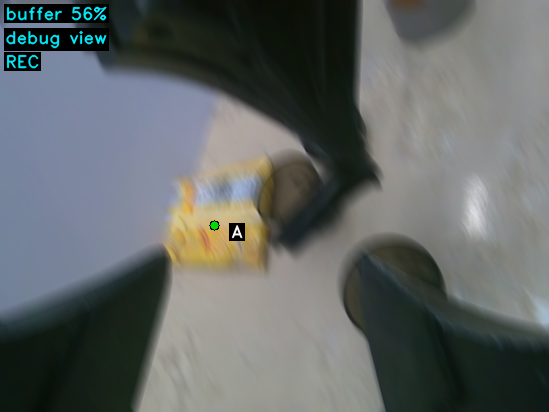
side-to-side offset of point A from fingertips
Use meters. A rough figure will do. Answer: left: 0.10
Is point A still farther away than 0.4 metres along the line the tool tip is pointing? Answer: no
